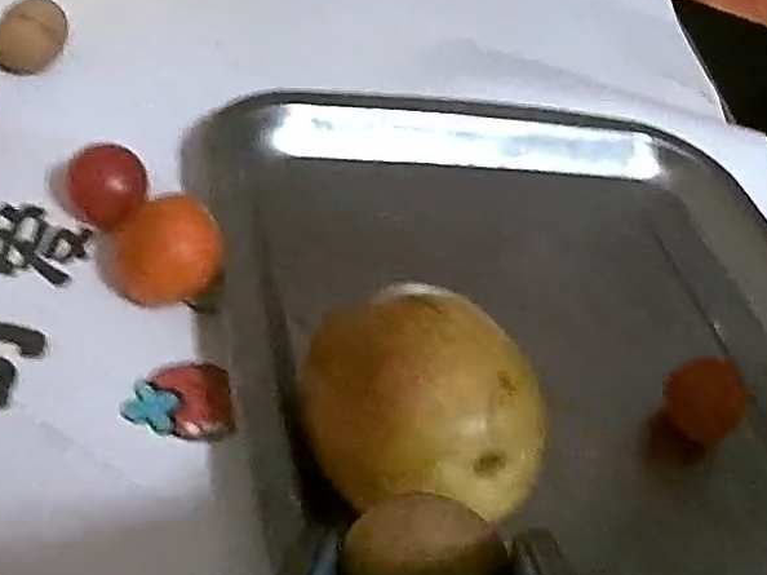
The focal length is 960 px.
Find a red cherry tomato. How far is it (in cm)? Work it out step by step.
Pixel: (102, 186)
Opposite edges: (77, 212), (134, 155)
Apparent span = sqrt((134 - 77)**2 + (212 - 155)**2) = 81 px
Physical span ~ 2.3 cm
Distance from the camera = focal length * physical span / apparent span = 960 * 2.3 / 81 = 27.3 cm
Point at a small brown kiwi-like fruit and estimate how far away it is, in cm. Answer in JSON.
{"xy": [30, 34], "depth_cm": 30.9}
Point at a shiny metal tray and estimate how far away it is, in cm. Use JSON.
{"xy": [611, 244], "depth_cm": 34.0}
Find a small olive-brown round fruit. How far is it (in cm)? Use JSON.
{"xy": [425, 565], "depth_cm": 15.1}
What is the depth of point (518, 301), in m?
0.304
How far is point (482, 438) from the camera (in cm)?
19.5
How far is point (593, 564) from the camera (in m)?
0.235
